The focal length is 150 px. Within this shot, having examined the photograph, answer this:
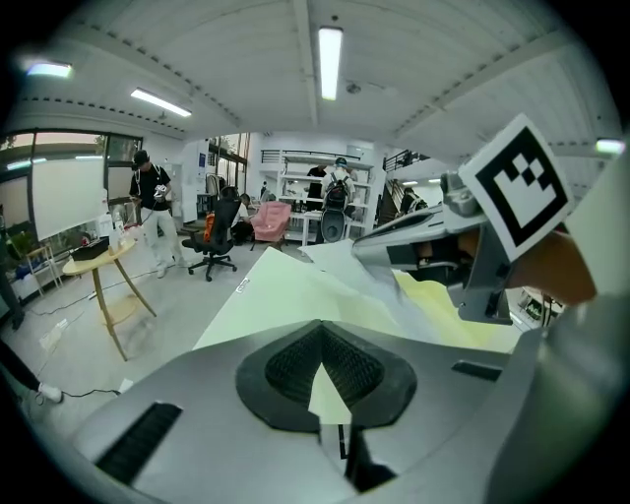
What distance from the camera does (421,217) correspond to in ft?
0.49

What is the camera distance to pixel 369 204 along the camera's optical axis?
3117 mm

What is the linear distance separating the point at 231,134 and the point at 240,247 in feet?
9.73

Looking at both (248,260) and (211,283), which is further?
(248,260)

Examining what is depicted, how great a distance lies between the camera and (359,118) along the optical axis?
7.941ft

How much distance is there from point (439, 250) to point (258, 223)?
281.3 cm

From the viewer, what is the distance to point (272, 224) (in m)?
2.74

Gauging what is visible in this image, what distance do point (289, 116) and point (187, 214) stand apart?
3610mm

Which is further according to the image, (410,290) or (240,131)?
(240,131)

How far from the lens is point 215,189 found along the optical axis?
446.8 centimetres

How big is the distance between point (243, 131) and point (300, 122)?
141.2 centimetres

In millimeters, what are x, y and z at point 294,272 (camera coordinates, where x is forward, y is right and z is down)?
(311, -51, 48)

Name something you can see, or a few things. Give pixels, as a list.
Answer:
- pale yellow sheet (282, 294)

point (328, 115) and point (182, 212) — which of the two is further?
point (182, 212)

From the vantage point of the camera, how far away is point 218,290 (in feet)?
4.70

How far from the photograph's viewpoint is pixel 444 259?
0.10 meters

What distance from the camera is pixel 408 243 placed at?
112 mm

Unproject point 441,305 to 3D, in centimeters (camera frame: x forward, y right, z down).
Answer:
(30.4, 31.7, 14.5)
